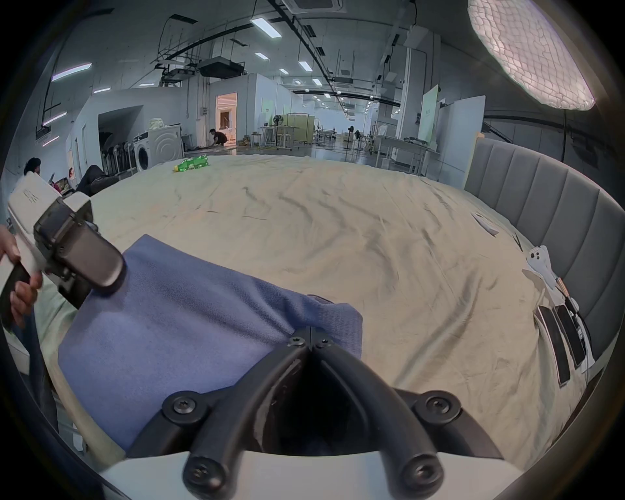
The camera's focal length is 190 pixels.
### What's the z-distance of point (x=400, y=201) from the camera?
About 43.2 centimeters.

### Distance of point (x=313, y=296) from the lens?
About 17.5 centimeters.

### Nearer to camera: point (x=442, y=257), or point (x=470, y=195)?
Point (x=442, y=257).

### what depth is point (x=243, y=263) at
About 20.4 centimeters.

### Which one's nearer, point (x=225, y=181) or point (x=253, y=285)?
Point (x=253, y=285).

### Length of the straight line joining point (x=243, y=263) and point (x=470, y=195)?
About 110.1 centimeters.

